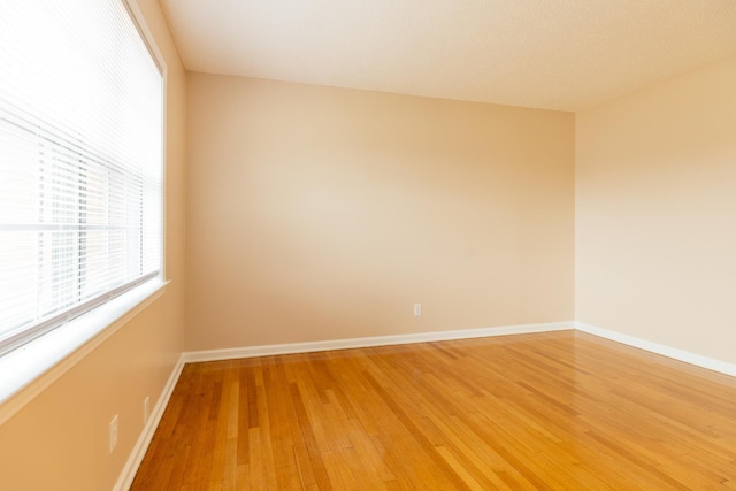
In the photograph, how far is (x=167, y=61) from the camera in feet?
8.36

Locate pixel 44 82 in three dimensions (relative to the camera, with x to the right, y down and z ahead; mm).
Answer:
(-906, -457, 1051)

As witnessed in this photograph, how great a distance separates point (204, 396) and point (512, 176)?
3.74 meters

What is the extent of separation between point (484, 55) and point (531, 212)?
1.99m

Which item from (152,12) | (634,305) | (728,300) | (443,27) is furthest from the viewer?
(634,305)

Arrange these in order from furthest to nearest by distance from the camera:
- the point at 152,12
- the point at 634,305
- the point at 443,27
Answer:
the point at 634,305 > the point at 443,27 > the point at 152,12

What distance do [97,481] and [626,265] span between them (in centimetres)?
456

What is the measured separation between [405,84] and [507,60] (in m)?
0.94

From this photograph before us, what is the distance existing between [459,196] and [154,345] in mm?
3154

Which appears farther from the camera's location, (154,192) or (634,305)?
(634,305)

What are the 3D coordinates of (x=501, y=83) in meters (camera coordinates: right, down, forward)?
(1.30, -1.58, 3.65)

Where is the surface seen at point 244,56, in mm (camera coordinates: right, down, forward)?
(-1013, -1545, 3076)

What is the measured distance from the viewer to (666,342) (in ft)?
11.7

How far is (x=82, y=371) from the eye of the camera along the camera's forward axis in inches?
47.8

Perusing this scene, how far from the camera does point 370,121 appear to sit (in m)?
3.79

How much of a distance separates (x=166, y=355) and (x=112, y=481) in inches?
44.3

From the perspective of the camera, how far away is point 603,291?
421cm

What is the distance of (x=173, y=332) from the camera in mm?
2824

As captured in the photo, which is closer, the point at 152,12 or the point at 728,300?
the point at 152,12

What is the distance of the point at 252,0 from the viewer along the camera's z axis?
2342 mm

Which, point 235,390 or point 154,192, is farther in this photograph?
point 235,390

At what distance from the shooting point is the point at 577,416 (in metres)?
2.36

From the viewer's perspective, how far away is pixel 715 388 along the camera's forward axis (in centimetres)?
281
